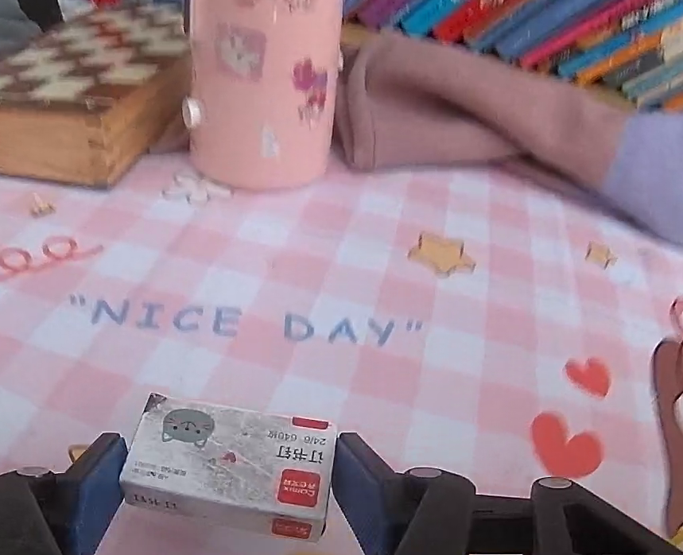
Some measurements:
From where the picture was taken, the spot at pixel (x=257, y=252) is about 11 in away.
The estimated distance from the spot at pixel (x=119, y=5) to the spot at pixel (x=401, y=127) is 12 in.
From the viewpoint of this photo, the spot at pixel (x=195, y=407) is 5 in away.
The distance from the camera to the spot at pixel (x=401, y=127) is 15 in.
Between the spot at pixel (x=14, y=360) and the spot at pixel (x=654, y=316), the one more in the foreground is the spot at pixel (x=14, y=360).
The camera's distance to the spot at pixel (x=246, y=268) comes out to 11 in.
